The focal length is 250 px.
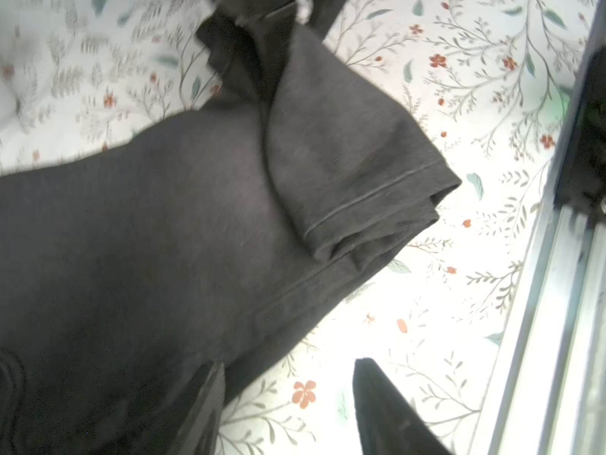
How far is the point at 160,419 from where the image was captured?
0.062m

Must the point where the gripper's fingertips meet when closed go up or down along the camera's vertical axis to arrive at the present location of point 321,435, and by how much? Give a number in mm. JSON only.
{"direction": "down", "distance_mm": 82}

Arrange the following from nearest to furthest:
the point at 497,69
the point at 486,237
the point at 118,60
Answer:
the point at 486,237 → the point at 118,60 → the point at 497,69

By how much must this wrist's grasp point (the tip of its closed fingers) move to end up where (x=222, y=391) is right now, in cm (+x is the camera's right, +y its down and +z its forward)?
(-2.4, 0.9, 0.1)

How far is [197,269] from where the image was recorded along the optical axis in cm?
18.2

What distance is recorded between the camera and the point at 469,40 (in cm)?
29.1

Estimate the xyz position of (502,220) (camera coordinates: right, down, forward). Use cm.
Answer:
(17.1, -0.5, 23.2)

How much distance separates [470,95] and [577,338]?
0.708ft

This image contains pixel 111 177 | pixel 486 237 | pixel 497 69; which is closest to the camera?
pixel 111 177

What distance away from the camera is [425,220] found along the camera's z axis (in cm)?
15.3

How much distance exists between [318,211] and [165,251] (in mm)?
122

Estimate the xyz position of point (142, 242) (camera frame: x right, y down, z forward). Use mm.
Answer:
(-124, 11, 187)

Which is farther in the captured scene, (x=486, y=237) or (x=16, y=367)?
(x=486, y=237)

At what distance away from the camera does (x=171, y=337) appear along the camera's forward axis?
172mm

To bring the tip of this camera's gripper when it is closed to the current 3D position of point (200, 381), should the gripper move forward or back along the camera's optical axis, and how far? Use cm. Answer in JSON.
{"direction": "back", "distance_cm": 1.7}

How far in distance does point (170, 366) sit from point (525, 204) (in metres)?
0.314

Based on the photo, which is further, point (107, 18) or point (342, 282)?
point (107, 18)

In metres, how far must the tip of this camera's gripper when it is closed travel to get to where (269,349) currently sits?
0.092

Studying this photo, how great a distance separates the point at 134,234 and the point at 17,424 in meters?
0.132

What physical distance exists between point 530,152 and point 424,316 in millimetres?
184

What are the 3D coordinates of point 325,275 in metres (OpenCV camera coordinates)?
(0.015, 0.031, 0.178)

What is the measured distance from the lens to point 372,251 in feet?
0.537

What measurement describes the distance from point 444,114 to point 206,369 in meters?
0.286

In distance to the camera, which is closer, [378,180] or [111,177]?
[378,180]

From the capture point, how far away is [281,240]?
182mm

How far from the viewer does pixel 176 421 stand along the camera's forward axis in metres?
0.063

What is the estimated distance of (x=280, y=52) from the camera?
6.37 inches
